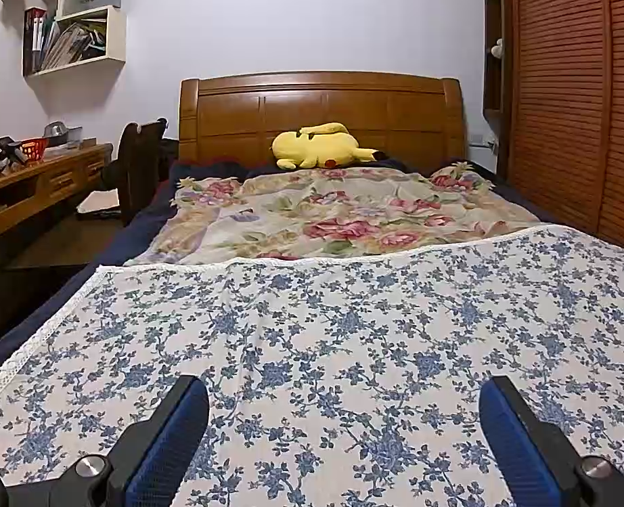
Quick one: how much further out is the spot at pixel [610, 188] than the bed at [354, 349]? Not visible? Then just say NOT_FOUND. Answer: About 0.42 m.
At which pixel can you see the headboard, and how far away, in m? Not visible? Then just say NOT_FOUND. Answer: [320, 112], 1.94 m
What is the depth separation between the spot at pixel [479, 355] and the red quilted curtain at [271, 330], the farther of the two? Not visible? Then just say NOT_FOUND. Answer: NOT_FOUND
